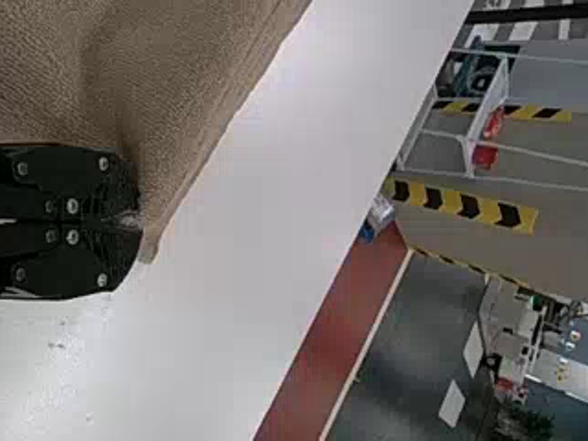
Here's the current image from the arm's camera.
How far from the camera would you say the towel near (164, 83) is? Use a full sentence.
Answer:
The depth of the towel near (164, 83) is 20 cm.
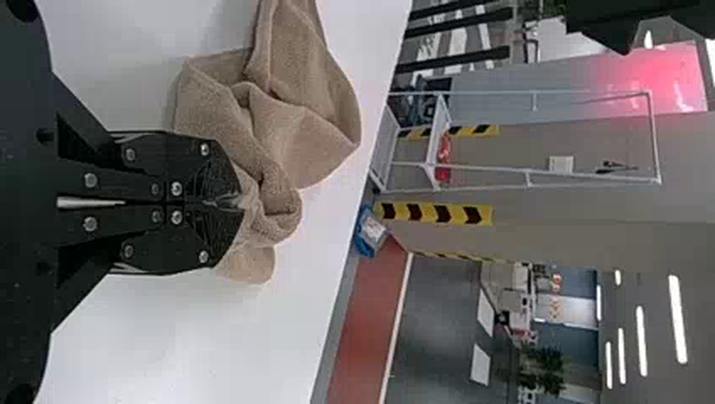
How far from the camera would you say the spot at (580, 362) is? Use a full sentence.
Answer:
The depth of the spot at (580, 362) is 1097 cm.
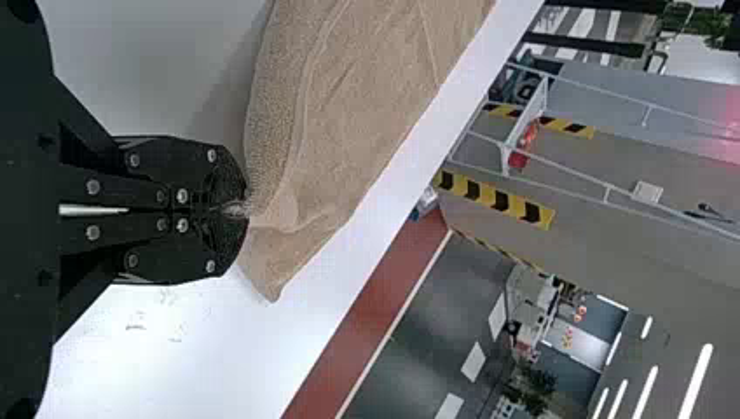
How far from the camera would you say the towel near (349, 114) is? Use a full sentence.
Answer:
The depth of the towel near (349, 114) is 42 cm.
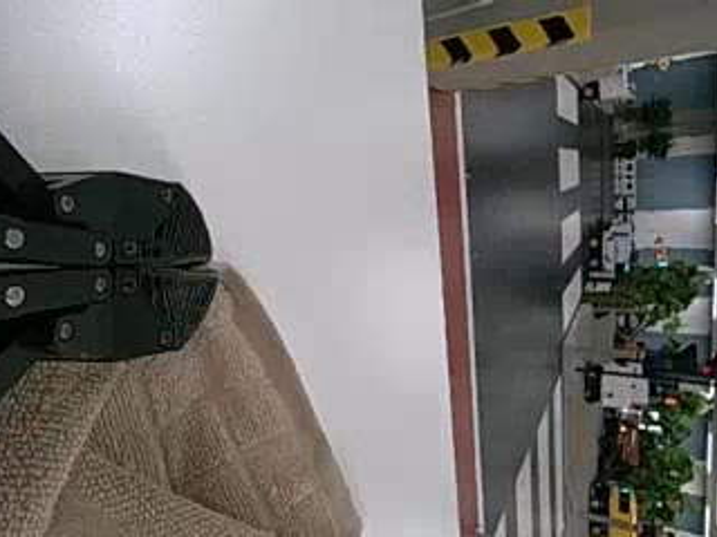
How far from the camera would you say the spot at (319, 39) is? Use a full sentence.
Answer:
The depth of the spot at (319, 39) is 29 cm.
